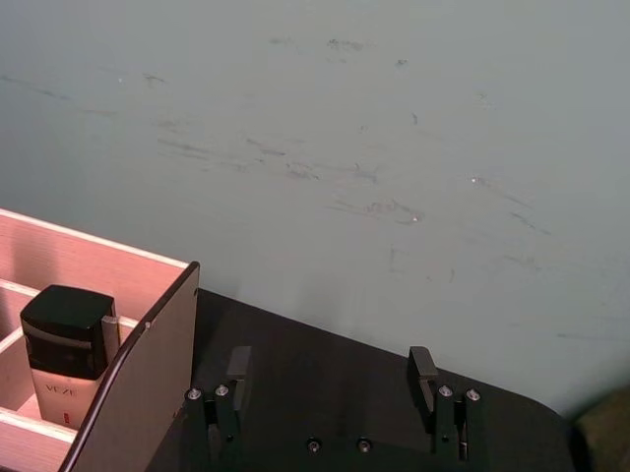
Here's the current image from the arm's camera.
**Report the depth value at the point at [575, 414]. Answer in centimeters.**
42.8

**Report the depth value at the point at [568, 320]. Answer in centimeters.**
37.9

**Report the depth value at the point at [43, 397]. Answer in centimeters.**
21.8

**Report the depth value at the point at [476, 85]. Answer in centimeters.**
30.7

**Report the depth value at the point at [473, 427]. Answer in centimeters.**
12.2

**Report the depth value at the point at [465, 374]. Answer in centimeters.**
43.7

